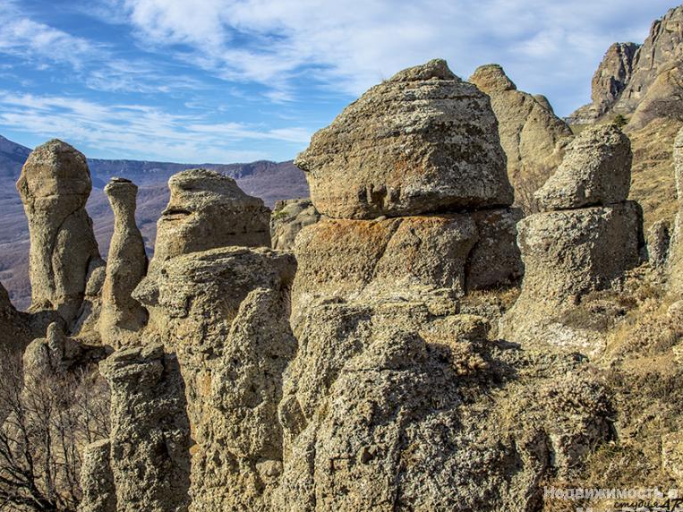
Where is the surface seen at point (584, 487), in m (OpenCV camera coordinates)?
(1.75, 1.68, 4.50)

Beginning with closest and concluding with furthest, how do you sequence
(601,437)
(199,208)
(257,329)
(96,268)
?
(601,437) → (257,329) → (199,208) → (96,268)

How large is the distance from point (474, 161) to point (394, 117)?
4.84 ft

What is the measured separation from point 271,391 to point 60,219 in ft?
58.9

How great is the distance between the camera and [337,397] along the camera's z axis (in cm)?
520

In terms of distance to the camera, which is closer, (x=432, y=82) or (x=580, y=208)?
(x=580, y=208)

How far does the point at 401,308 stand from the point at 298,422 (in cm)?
163

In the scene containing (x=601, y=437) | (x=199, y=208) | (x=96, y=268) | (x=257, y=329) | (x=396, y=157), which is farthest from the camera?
(x=96, y=268)

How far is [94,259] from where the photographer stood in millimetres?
22659

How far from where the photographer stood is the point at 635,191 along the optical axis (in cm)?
1985

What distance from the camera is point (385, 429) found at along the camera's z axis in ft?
15.9

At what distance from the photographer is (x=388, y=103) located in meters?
9.90

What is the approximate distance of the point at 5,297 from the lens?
18.8 m

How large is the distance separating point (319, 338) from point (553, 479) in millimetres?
2365

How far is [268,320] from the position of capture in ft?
23.3

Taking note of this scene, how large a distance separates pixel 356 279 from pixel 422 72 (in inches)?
146

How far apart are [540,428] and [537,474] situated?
35 centimetres

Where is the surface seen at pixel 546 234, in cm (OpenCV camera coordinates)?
(259, -27, 774)

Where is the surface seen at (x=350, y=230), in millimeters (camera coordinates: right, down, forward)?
(140, -423, 9858)

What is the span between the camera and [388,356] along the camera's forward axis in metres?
5.15

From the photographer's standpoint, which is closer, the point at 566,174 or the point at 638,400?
the point at 638,400

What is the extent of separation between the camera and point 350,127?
33.1 ft

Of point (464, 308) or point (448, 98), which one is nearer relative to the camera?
point (464, 308)
